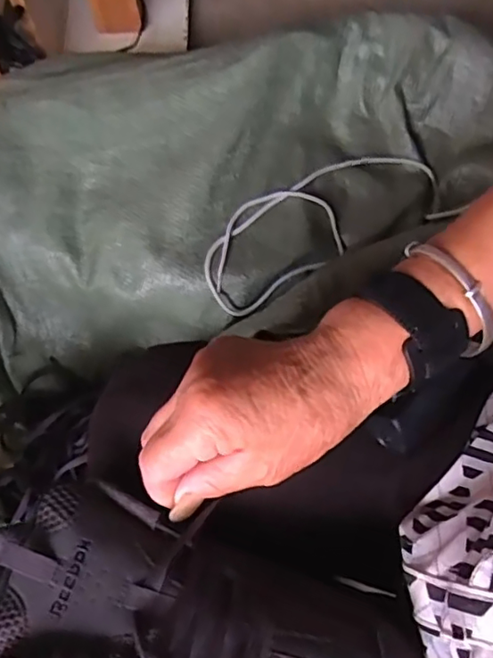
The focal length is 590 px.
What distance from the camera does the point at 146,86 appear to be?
747mm

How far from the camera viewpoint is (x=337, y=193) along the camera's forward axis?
729mm

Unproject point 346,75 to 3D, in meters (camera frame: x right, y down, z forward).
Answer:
(0.127, -0.311, 0.764)

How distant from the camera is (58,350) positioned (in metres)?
0.79

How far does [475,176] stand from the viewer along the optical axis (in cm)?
67.3

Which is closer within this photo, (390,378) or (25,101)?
(390,378)

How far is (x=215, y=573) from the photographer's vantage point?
0.28 metres

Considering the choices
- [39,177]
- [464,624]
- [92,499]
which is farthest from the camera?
[39,177]

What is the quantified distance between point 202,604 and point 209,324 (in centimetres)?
47.2

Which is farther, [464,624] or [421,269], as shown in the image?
[421,269]

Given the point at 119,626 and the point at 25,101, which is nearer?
the point at 119,626

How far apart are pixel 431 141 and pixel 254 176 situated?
237mm

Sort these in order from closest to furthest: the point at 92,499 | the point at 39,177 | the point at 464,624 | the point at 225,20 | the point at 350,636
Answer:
the point at 464,624 → the point at 350,636 → the point at 92,499 → the point at 39,177 → the point at 225,20

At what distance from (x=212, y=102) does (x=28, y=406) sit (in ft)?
1.42

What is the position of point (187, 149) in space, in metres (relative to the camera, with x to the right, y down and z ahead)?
(-0.067, -0.208, 0.725)

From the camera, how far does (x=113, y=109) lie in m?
0.74

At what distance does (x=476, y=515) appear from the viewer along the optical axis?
0.29 m

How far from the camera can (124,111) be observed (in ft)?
2.44

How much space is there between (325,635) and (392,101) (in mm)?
660

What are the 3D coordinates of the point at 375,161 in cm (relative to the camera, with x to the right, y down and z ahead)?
(16.3, -20.4, 75.2)

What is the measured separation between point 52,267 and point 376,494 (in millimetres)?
524

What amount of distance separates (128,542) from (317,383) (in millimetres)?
120

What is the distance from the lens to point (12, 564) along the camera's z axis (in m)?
0.26
